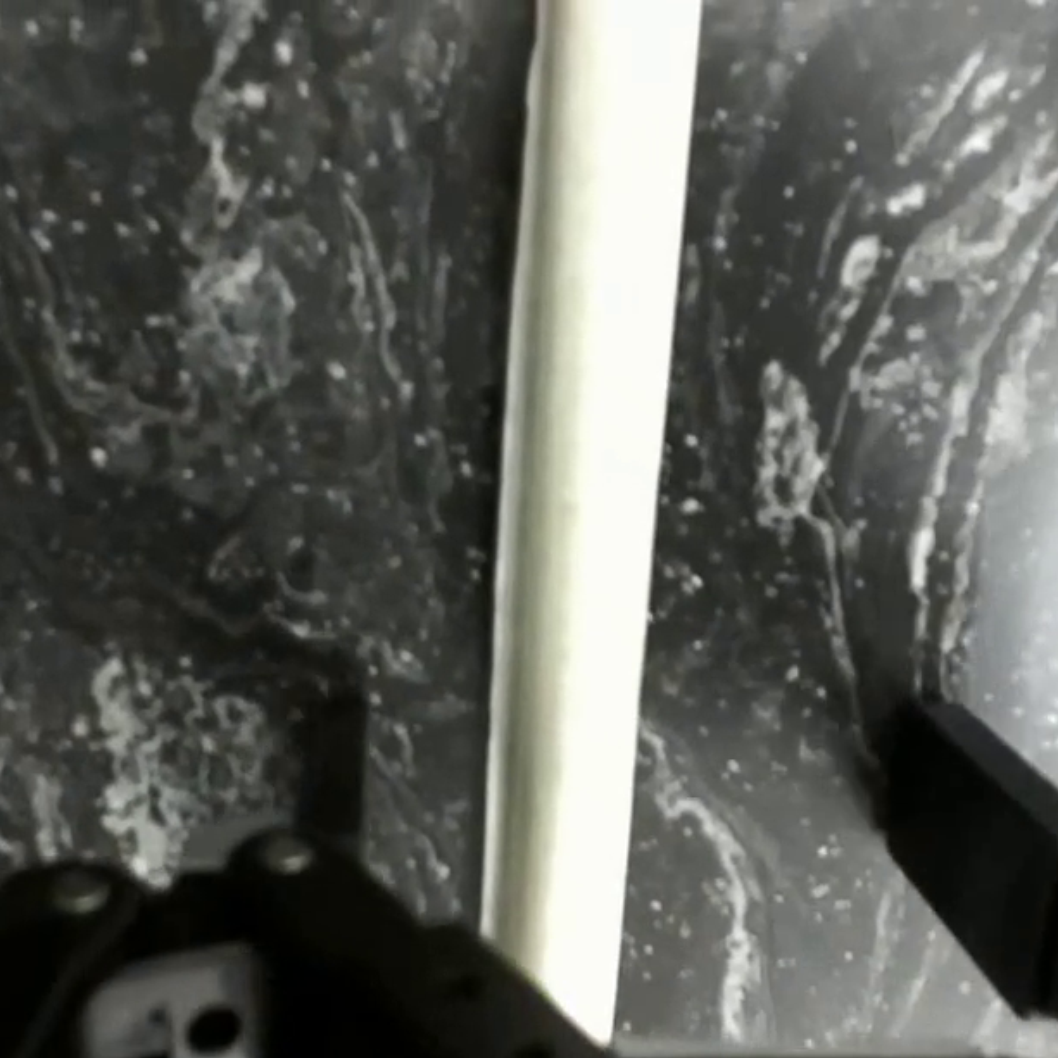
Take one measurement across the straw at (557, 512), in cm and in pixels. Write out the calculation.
Actual span ≈ 1.8 cm
Opposite edges: (498, 508), (654, 521)
Apparent span = √((654 - 498)² + (521 - 508)²) = 157 px
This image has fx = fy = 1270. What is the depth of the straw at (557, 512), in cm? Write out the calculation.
Depth = focal length · actual span / apparent span = 1270 · 1.8 / 157 = 14.6 cm
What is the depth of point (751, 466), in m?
0.152
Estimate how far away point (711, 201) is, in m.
0.142
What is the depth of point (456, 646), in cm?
16.2
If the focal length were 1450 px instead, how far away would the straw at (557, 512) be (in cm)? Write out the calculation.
Depth = focal length · actual span / apparent span = 1450 · 1.8 / 157 = 16.6 cm
